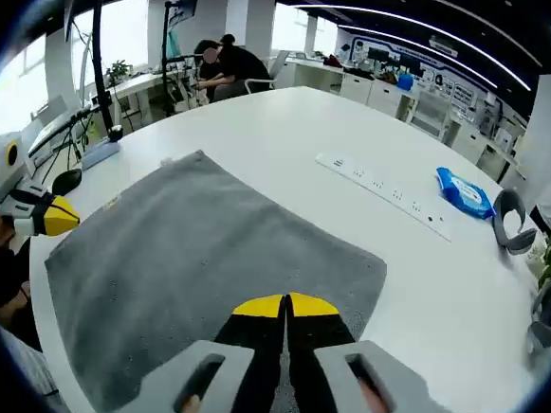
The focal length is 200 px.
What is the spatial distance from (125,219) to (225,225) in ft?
0.502

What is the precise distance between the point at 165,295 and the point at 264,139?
1.119 ft

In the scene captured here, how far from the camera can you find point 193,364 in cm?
4.6

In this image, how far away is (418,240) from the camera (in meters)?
0.237

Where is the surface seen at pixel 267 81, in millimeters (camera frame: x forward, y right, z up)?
(1706, -80, 1229)

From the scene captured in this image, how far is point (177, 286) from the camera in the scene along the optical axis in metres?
0.175

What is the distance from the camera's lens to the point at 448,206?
11.83 inches

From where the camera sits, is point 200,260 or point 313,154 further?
point 313,154

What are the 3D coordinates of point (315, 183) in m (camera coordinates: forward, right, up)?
(0.308, 0.062, 0.036)

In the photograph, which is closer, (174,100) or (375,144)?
(375,144)

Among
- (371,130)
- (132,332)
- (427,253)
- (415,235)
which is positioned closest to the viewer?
(132,332)

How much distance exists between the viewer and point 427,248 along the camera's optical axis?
226mm

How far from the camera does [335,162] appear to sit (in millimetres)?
359

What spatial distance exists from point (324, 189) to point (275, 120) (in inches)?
11.23

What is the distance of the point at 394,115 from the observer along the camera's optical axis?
75.22 inches

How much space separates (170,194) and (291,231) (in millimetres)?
184

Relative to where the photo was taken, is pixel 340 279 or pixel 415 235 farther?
pixel 415 235

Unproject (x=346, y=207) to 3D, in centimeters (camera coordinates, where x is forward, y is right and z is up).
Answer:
(27.4, 10.1, -0.2)

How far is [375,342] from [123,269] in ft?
0.920

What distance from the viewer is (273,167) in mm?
332

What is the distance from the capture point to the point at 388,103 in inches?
74.35

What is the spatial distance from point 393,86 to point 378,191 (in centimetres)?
276.4

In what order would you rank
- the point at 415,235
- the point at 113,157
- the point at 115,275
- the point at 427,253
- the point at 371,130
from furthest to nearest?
1. the point at 371,130
2. the point at 113,157
3. the point at 415,235
4. the point at 427,253
5. the point at 115,275
